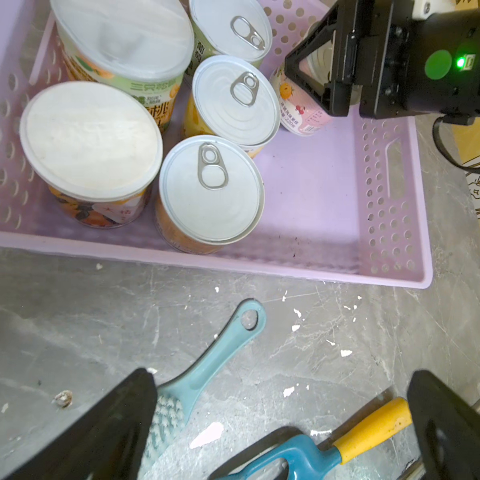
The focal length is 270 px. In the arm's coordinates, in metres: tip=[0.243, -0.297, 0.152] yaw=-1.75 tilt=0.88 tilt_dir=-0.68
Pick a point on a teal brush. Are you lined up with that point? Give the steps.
Teal brush: at (178, 392)
Where the gripper would land if lowered straight down: (187, 343)
Gap right in the image ≈ -0.004 m
Gap up in the image ≈ -0.032 m
Image right, in the arm's axes = (cos(yaw), sin(yaw)) = (cos(-1.75), sin(-1.75)) = (-0.178, -0.984)
Image up, in the arm's axes = (-sin(yaw), cos(yaw)) = (0.984, -0.178)
Move = gap right * image right + gap up * image up = -0.004 * (-0.178, -0.984) + (-0.032) * (0.984, -0.178) = (-0.031, 0.010) m
New position = tip + move = (0.243, -0.297) + (-0.031, 0.010) = (0.212, -0.287) m
Length of the move = sqrt((-0.031)^2 + 0.010^2) = 0.033 m
Lined up (within 0.02 m)? 0.033 >= 0.02, so no
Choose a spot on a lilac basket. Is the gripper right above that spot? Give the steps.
Lilac basket: at (343, 224)
Where the gripper would land if lowered straight down: (187, 343)
Gap right in the image ≈ 0.177 m
Gap up in the image ≈ 0.121 m
Image right, in the arm's axes = (cos(yaw), sin(yaw)) = (cos(-1.75), sin(-1.75)) = (-0.178, -0.984)
Image up, in the arm's axes = (-sin(yaw), cos(yaw)) = (0.984, -0.178)
Move = gap right * image right + gap up * image up = 0.177 * (-0.178, -0.984) + 0.121 * (0.984, -0.178) = (0.088, -0.196) m
New position = tip + move = (0.243, -0.297) + (0.088, -0.196) = (0.331, -0.493) m
Length of the move = sqrt(0.088^2 + (-0.196)^2) = 0.215 m
Lined up (within 0.02 m)? 0.215 >= 0.02, so no
